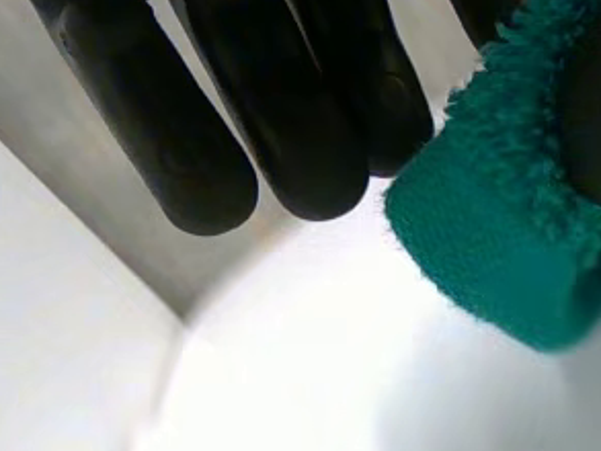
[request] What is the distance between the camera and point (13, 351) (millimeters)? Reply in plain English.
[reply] Depth: 418 mm.
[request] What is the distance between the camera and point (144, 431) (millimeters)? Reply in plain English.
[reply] Depth: 445 mm.
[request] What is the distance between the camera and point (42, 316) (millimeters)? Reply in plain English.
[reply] Depth: 457 mm.
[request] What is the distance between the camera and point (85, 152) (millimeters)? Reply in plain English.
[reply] Depth: 566 mm.
